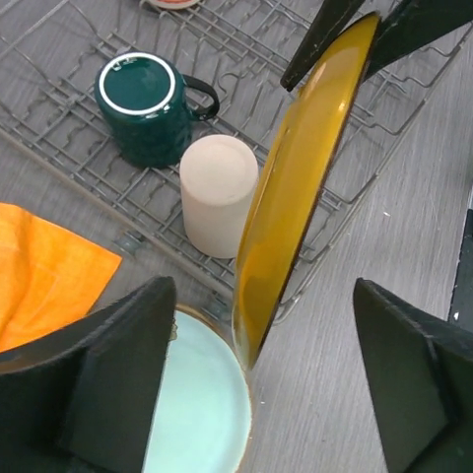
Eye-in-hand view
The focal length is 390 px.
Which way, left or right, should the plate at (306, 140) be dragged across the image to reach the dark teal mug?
Left.
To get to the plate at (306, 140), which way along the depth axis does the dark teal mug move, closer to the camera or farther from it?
Closer.
